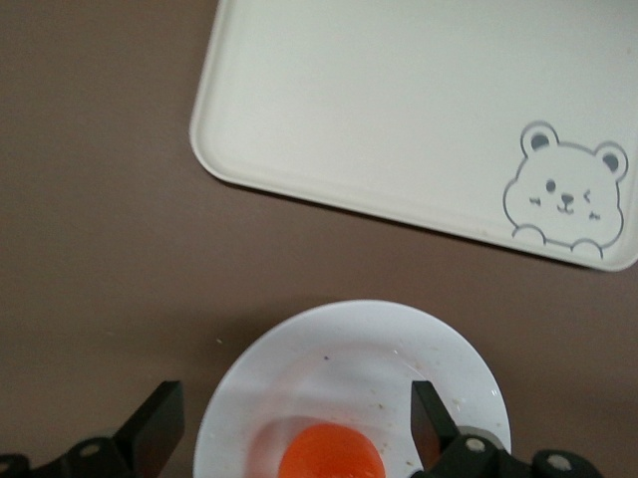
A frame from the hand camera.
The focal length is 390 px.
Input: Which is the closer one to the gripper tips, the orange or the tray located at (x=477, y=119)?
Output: The closer one is the orange.
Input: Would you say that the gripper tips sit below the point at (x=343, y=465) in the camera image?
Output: No.
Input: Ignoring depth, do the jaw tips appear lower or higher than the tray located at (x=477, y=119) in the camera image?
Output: The jaw tips are lower in the camera image.
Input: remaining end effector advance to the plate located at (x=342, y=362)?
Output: About 4.8 inches, forward only.
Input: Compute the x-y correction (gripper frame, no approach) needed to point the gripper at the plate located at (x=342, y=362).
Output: Move the gripper 1.0 inches right and 1.5 inches down.
